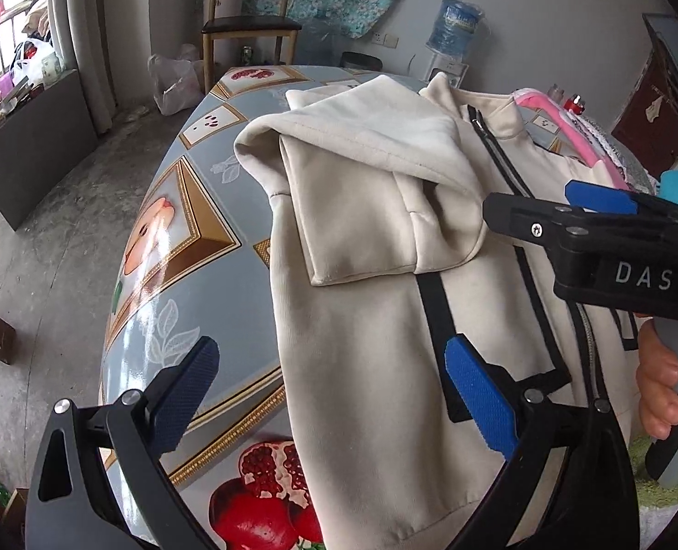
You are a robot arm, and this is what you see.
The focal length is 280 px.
Determine the distance from the spot at pixel [472, 430] to the spot at pixel [341, 187]. I need it in cm. Leave out the unit.
16.2
From this vantage point, how far off is the spot at pixel [525, 81]? I need it in cm. Leave out the unit.
133.2
Between the cream zip jacket at [368, 359] and the spot at pixel [303, 440], what's the distance? I need it in cm. Leave out the unit.
5.2
Please estimate how far the stand-up collar at [497, 115] lies from the patterned tablecloth at [179, 226]. I need it in cm. Leave out the unit.
47.0
Estimate depth: the stand-up collar at [497, 115]. I need it in cm. Leave out the unit.
35.6
In this image, which is closer: the patterned tablecloth at [179, 226] or the spot at pixel [303, 440]?
spot at pixel [303, 440]
how far away is the cream zip jacket at [368, 359] from the camera in this shot
I need it in cm. Leave out the unit.
14.1
